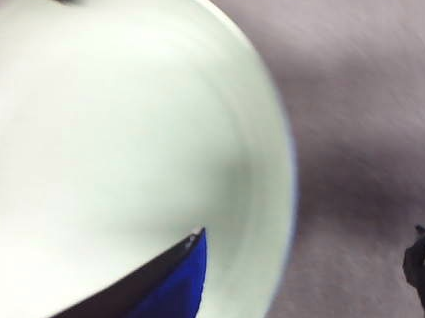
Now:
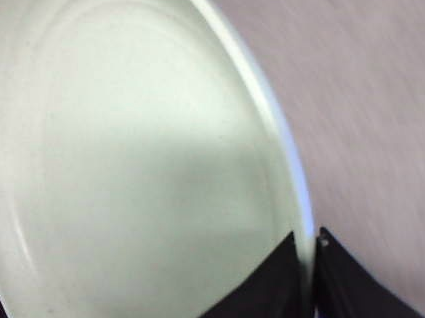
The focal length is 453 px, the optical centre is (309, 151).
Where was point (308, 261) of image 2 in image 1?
on the gripper
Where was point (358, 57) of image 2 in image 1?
out of view
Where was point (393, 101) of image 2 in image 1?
out of view
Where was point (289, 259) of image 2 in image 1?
on the gripper
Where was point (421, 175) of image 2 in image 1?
out of view
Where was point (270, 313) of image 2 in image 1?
on the gripper
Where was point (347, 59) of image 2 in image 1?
out of view
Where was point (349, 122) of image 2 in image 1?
out of view
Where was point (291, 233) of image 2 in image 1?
on the gripper
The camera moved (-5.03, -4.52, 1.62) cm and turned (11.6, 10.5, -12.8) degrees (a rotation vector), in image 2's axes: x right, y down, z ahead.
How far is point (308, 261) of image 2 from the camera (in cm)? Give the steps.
Same point in image 1: it moves with the camera, so can't triangulate
Estimated depth ≈ 11.5 cm
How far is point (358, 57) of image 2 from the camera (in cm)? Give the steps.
Same point in image 1: out of view, so can't triangulate
Estimated depth ≈ 30.9 cm
